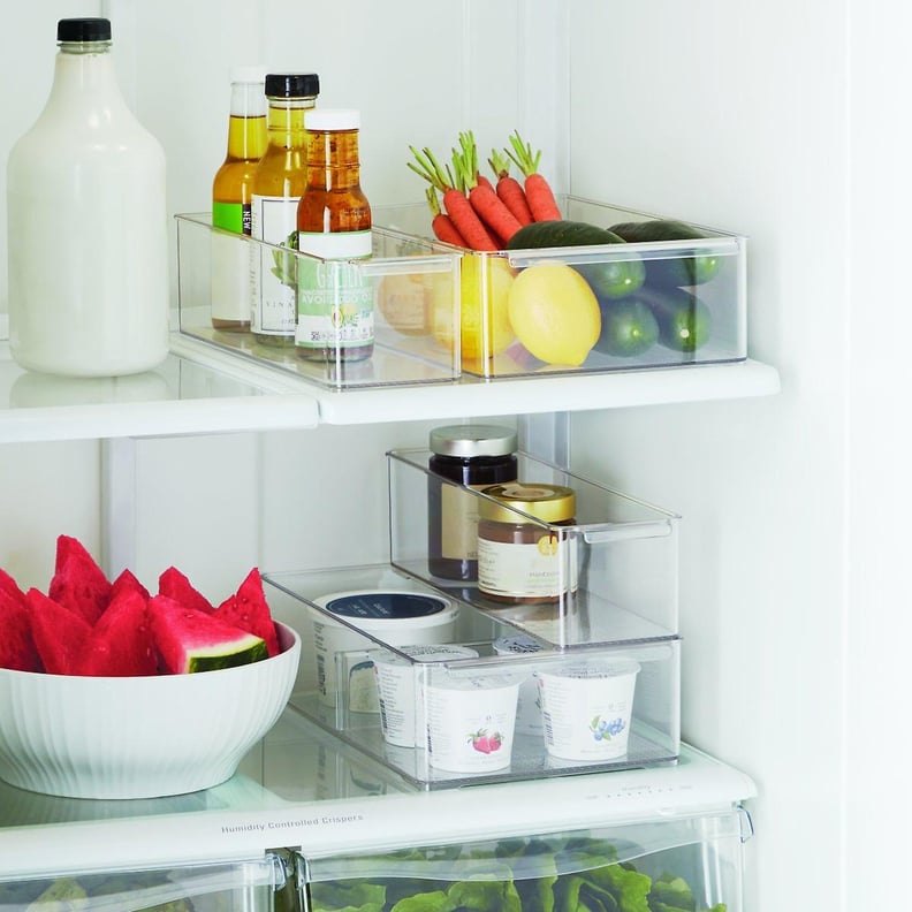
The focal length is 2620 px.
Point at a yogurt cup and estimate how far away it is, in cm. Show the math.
Pixel: (379, 624)
Endpoints: (317, 676), (441, 595)
Size in the image = √((441 − 317)² + (676 − 595)²) = 148 px
Real size ≈ 12.2 cm
Distance from the camera = focal length × real size / size in the image = 2620 × 12.2 / 148 = 216.0 cm
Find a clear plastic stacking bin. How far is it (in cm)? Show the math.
Pixel: (471, 683)
Endpoints: (274, 614), (678, 731)
Size in the image = √((678 − 274)² + (731 − 614)²) = 421 px
Real size ≈ 33.2 cm
Distance from the camera = focal length × real size / size in the image = 2620 × 33.2 / 421 = 206.6 cm
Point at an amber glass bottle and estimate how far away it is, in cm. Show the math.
Pixel: (280, 206)
Endpoints: (268, 344), (289, 75)
Size in the image = √((289 − 268)² + (344 − 75)²) = 270 px
Real size ≈ 20.8 cm
Distance from the camera = focal length × real size / size in the image = 2620 × 20.8 / 270 = 201.8 cm
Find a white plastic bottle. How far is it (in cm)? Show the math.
Pixel: (86, 222)
Endpoints: (83, 19), (90, 374)
Size in the image = √((90 − 83)² + (374 − 19)²) = 355 px
Real size ≈ 25.8 cm
Distance from the camera = focal length × real size / size in the image = 2620 × 25.8 / 355 = 190.4 cm
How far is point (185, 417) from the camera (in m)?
1.843
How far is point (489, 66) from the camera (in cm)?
227.4
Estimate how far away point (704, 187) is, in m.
2.056
